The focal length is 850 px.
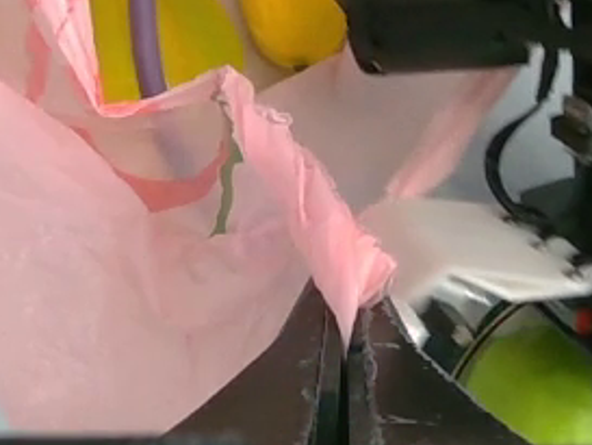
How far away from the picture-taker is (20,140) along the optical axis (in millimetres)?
223

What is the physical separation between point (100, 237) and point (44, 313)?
0.026 m

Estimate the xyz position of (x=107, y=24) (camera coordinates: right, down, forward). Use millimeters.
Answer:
(-77, -81, 352)

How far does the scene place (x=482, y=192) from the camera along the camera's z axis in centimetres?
37.8

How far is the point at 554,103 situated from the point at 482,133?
3.8 centimetres

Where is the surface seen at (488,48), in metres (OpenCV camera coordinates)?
(0.056, -0.050, 0.239)

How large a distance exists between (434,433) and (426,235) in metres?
0.174

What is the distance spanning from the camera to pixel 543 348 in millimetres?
307

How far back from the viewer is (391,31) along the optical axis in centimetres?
24.3

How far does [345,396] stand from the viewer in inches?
3.75

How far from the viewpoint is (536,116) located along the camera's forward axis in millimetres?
384

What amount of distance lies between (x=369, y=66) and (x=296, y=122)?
0.116m

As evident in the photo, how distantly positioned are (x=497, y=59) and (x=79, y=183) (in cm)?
12.3

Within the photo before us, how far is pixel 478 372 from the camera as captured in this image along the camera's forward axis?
0.320 meters

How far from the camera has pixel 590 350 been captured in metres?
0.240

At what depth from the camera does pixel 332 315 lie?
0.122 metres

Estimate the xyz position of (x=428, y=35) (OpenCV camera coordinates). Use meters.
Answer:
(0.038, -0.054, 0.240)

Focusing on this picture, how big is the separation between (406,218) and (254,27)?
0.467 feet
